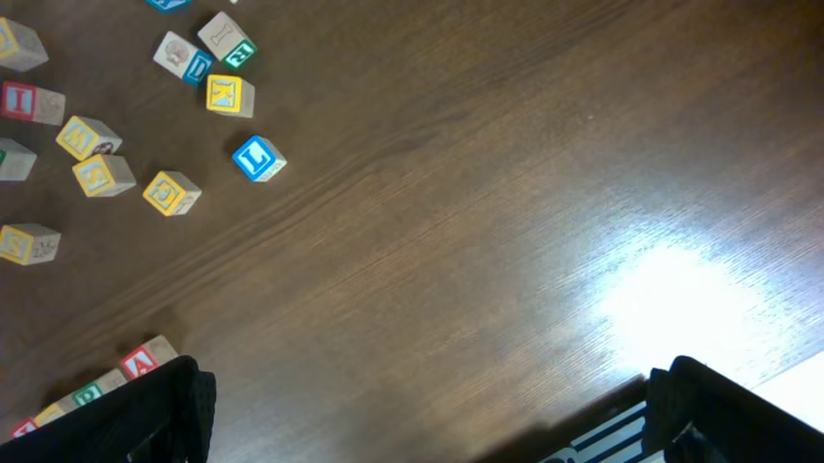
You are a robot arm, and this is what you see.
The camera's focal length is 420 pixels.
> Along the gripper's forward direction, how far do the fingertips have left to the yellow block seen at (79, 136)?
A) 19.2 cm
B) 11.9 cm
C) 50.0 cm
D) 31.0 cm
D
> For the fingers to point straight at the cube seen at (229, 45), how much horizontal and vertical travel is needed?
A) 16.2 cm left and 6.8 cm down
B) 16.2 cm right and 6.8 cm up
C) 16.2 cm right and 6.8 cm down
D) 16.2 cm left and 6.8 cm up
D
> How far is the cube seen at (229, 45) beyond where the jaws currently end, along the gripper axis?
A) 14.2 cm
B) 21.8 cm
C) 33.4 cm
C
> L/R offset to the yellow block seen at (79, 136) from the tips?
A) 30.7 cm left
B) 30.7 cm right
A
